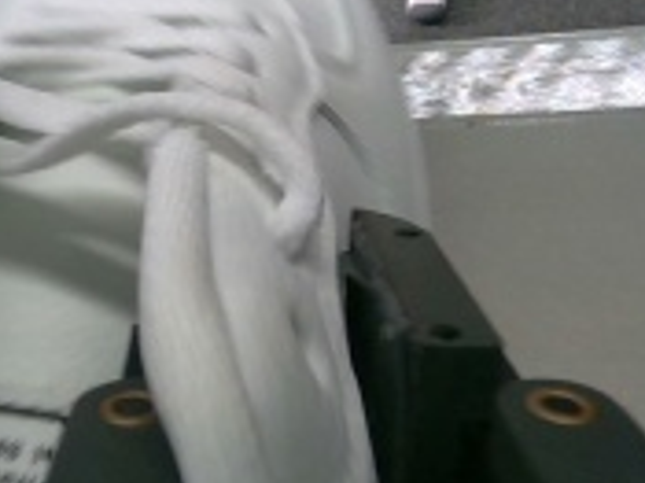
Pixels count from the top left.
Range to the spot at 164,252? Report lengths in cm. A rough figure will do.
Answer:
I'd say 7 centimetres.
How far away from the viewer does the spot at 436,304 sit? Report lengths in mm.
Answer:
About 85 millimetres from the camera.
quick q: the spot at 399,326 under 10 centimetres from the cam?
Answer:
Yep
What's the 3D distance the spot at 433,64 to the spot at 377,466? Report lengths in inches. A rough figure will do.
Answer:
Approximately 6 inches.
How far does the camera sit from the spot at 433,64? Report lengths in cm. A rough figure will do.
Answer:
Somewhere near 22 centimetres.
